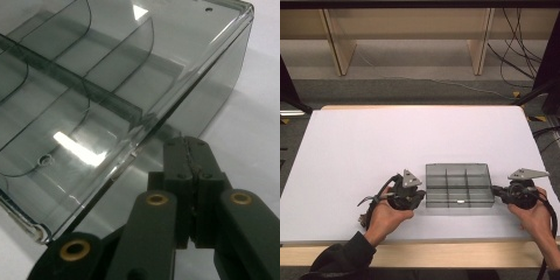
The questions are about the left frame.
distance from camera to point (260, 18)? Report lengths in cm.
Relative to the camera, point (260, 18) sits at a depth of 18.8 cm.
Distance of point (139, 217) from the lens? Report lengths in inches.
In this image, the depth of point (139, 217) is roughly 2.5 in.
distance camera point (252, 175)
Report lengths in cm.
From the viewpoint of this photo, point (252, 175) is 12.5 cm away.
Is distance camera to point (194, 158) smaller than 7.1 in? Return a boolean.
true
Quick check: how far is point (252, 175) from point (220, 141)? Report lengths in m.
Point (252, 175) and point (220, 141) are 0.025 m apart.
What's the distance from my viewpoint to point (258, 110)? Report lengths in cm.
Along the camera's viewing axis, point (258, 110) is 14.5 cm out.
